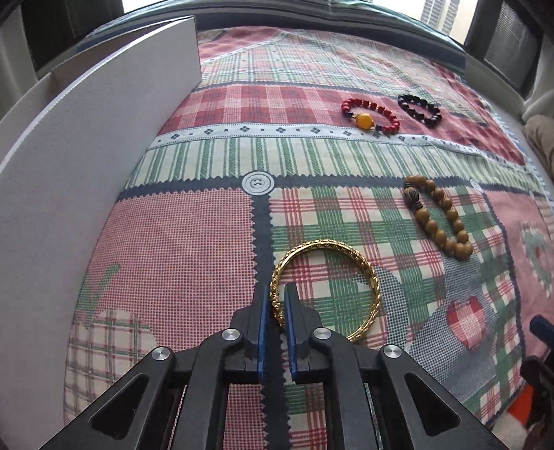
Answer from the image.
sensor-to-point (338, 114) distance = 22.0 cm
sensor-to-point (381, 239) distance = 14.8 cm
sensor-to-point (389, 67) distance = 32.6 cm
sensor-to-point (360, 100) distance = 23.3 cm
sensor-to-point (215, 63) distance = 28.6 cm
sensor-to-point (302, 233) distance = 14.7 cm
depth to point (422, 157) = 19.5 cm
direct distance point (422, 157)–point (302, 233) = 16.3 cm
